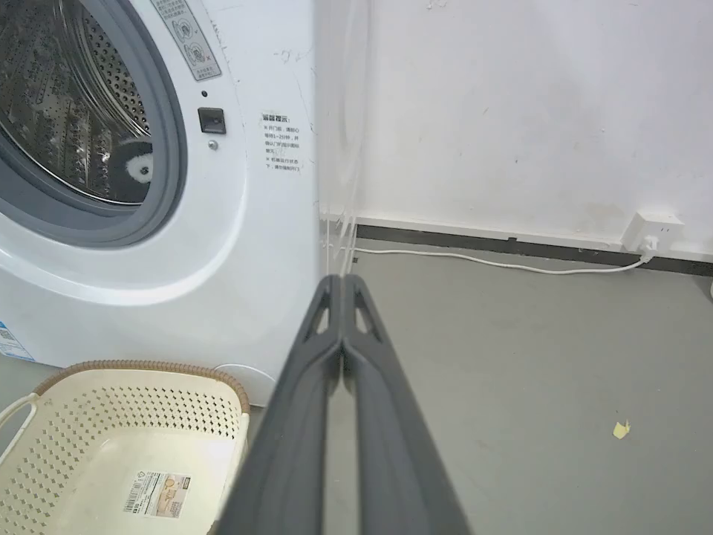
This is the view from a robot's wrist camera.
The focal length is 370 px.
* **the basket @ [103, 438] camera distance:** 53.4 centimeters.
* **the barcode sticker @ [159, 493] depth estimate:** 49.1 centimeters.
* **depth to the point at [477, 151]:** 81.3 centimeters.
* **farther from viewpoint the point at [551, 148] vs the point at [533, 420]:** The point at [551, 148].
* **the point at [160, 345] range from camera:** 50.4 centimeters.
* **depth gap the point at [587, 209] vs the point at [538, 442]:** 27.1 centimeters.
* **direct distance the basket @ [103, 438]–the barcode sticker @ [159, 493]:** 13.5 centimeters.
